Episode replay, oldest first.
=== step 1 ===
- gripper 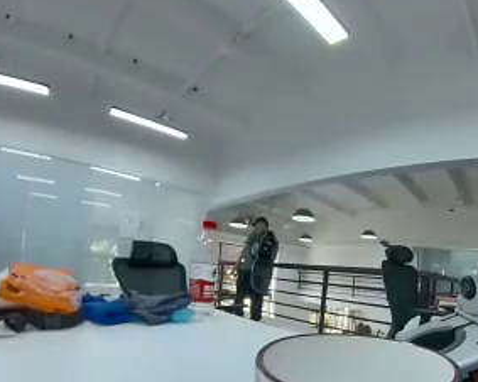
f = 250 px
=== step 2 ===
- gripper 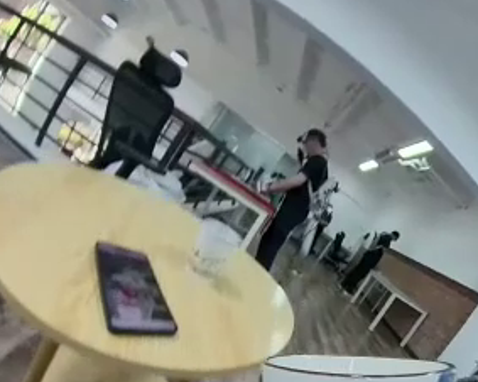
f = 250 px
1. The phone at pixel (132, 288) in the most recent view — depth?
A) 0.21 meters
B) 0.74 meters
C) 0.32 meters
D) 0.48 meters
C)
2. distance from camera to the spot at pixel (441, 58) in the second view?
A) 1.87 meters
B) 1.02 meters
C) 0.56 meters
A)
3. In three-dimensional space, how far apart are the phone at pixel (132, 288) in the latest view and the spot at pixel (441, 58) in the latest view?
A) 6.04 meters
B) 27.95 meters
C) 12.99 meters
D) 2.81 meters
D)
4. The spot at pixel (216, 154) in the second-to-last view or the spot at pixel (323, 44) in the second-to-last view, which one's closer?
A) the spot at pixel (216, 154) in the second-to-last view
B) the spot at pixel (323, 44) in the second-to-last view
B)
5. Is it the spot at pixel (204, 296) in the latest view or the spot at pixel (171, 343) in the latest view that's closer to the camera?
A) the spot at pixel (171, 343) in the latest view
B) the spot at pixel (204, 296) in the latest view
A)
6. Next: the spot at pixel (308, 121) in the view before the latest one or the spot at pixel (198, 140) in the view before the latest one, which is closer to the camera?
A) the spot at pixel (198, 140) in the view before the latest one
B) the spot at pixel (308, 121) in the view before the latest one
B)
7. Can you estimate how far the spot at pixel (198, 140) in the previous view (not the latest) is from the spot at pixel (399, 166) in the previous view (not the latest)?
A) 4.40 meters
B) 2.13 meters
A)
